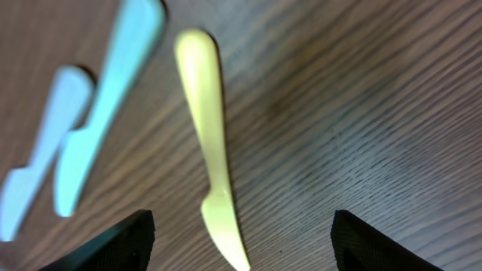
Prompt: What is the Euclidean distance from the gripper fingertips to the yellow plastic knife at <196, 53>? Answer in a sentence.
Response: That's about 8.8 centimetres.

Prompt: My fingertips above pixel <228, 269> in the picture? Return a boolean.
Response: True.

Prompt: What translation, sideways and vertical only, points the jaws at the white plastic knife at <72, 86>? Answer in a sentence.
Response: Move 10.3 centimetres left and 3.6 centimetres up to align with the white plastic knife at <72, 86>.

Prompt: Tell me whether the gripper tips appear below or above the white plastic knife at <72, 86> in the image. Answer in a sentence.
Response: In the image, the gripper tips are below the white plastic knife at <72, 86>.

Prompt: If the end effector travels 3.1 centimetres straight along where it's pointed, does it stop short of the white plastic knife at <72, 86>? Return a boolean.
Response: True

